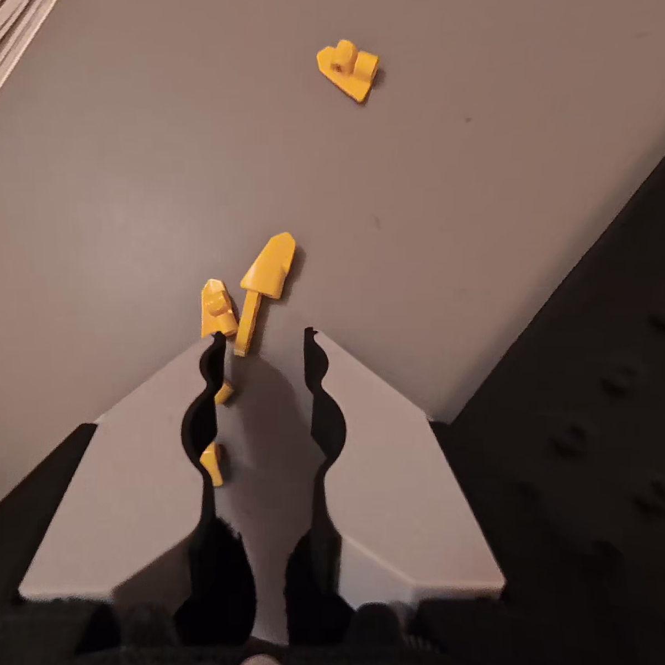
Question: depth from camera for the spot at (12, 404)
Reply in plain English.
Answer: The z-distance from the camera to the spot at (12, 404) is 6.2 inches.

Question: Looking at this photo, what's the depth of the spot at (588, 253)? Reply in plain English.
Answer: The estimated depth of the spot at (588, 253) from the camera is 6.3 inches.

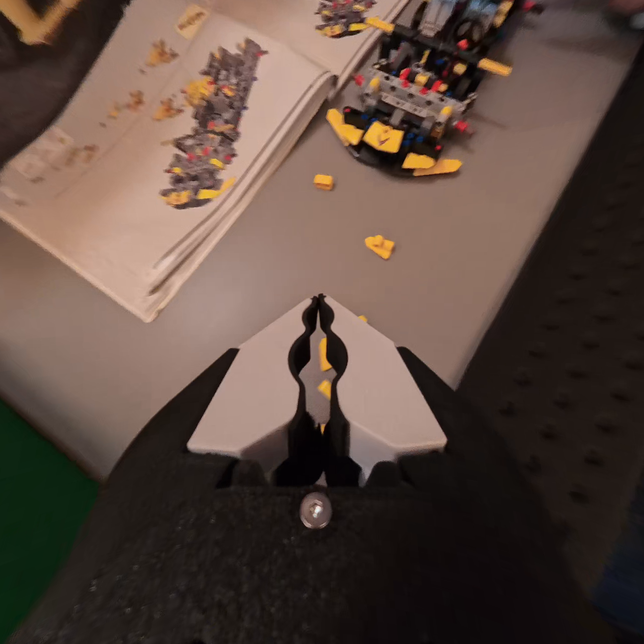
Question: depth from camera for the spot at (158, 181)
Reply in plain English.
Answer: The z-distance from the camera to the spot at (158, 181) is 9.3 inches.

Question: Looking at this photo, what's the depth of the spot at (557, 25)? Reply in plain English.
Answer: The estimated depth of the spot at (557, 25) from the camera is 10.5 inches.

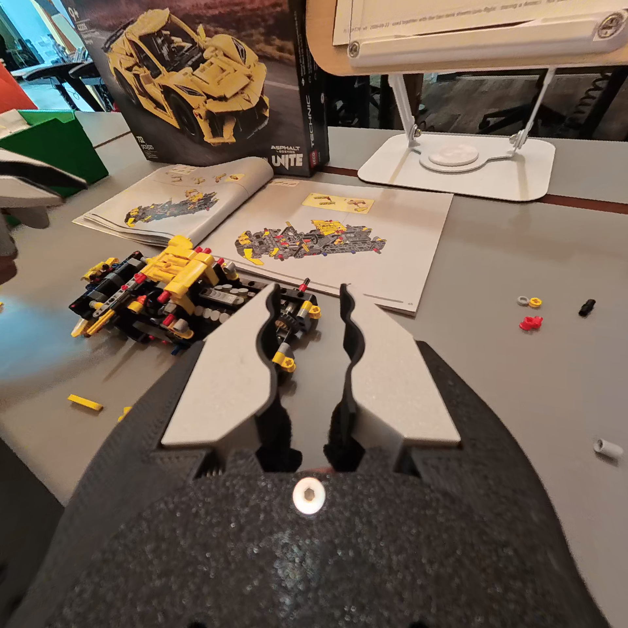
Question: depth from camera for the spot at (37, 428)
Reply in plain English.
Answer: The z-distance from the camera to the spot at (37, 428) is 7.9 inches.

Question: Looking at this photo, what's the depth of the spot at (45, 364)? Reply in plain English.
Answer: The estimated depth of the spot at (45, 364) from the camera is 9.4 inches.

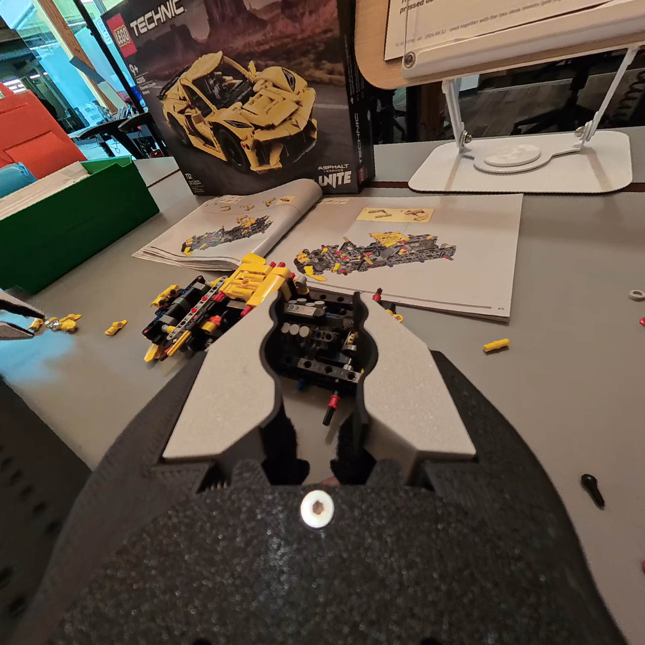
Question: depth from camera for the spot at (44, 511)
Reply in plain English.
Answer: The z-distance from the camera to the spot at (44, 511) is 6.5 inches.

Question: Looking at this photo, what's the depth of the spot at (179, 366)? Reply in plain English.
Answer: The estimated depth of the spot at (179, 366) from the camera is 9.9 inches.

